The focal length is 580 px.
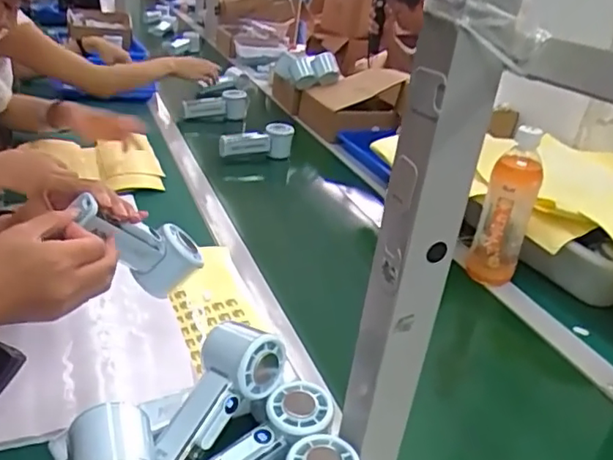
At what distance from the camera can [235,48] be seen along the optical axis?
200.2 centimetres

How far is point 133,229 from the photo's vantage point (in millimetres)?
538

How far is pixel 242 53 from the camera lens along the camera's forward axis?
6.611ft

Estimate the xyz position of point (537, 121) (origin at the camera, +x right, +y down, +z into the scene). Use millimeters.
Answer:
(528, -250, 1376)

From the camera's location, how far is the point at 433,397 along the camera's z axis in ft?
3.586

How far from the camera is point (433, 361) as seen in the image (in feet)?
3.480

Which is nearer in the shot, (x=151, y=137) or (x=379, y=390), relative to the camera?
(x=379, y=390)

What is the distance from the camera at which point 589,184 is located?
3.632 feet

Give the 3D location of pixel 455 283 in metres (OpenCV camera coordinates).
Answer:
(0.233, 0.083, 0.934)

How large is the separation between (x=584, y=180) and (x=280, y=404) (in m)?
0.847

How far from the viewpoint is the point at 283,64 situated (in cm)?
152.8

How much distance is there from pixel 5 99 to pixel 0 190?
36.7cm

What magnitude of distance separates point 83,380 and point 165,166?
1.943ft

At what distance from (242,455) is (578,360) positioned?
468mm

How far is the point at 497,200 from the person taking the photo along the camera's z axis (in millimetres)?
796

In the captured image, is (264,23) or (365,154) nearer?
(365,154)

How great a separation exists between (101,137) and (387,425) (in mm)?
849

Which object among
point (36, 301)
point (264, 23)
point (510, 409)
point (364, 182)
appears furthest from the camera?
point (264, 23)

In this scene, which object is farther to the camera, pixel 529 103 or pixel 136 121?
pixel 529 103

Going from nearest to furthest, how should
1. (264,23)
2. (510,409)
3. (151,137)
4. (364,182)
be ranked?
(510,409), (151,137), (364,182), (264,23)

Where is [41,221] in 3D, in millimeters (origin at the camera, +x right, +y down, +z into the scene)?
(-211, -7, 452)

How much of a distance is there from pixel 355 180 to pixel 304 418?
1.005 m

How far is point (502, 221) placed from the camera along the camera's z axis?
0.808m
